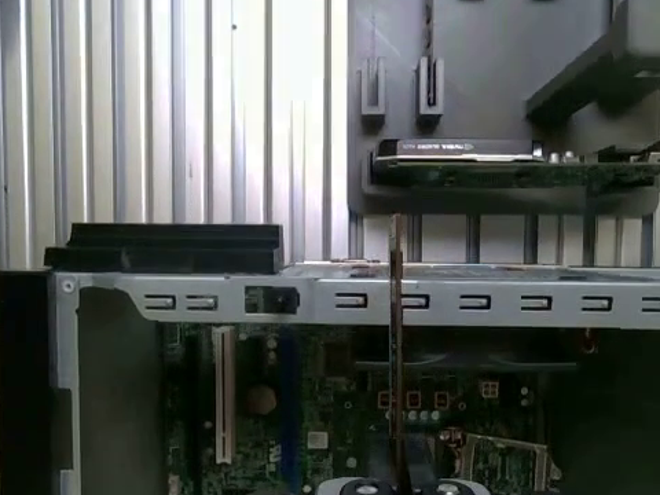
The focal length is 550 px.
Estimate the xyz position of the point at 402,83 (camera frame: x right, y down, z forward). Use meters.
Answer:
(0.047, -0.105, 0.355)

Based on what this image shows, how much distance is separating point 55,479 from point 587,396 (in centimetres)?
26.1

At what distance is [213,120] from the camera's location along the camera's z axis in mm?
367

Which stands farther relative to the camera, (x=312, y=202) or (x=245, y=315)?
(x=312, y=202)

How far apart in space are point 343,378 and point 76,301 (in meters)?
0.19

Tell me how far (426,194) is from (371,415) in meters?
0.15

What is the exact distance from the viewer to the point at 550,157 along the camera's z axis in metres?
0.29

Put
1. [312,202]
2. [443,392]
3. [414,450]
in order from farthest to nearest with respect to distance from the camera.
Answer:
[312,202] → [443,392] → [414,450]

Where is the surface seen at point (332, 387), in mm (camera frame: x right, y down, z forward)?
(2, 92, 352)

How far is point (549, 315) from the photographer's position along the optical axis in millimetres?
190

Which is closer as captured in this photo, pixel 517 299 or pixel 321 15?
pixel 517 299

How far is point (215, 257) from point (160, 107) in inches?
7.61

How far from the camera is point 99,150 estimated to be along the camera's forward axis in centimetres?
36.9

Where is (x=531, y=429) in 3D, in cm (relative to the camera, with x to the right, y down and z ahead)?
(13.3, 12.0, 34.5)

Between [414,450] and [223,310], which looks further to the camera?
[223,310]

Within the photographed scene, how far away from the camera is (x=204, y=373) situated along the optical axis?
13.84 inches

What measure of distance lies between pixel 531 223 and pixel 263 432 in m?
0.23

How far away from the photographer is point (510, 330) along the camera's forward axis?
20.9 cm

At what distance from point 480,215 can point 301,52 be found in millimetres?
159

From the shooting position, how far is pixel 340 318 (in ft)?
0.63

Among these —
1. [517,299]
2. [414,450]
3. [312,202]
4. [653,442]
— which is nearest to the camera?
[414,450]

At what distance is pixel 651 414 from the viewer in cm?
22.5

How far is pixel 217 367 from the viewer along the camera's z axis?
1.115ft
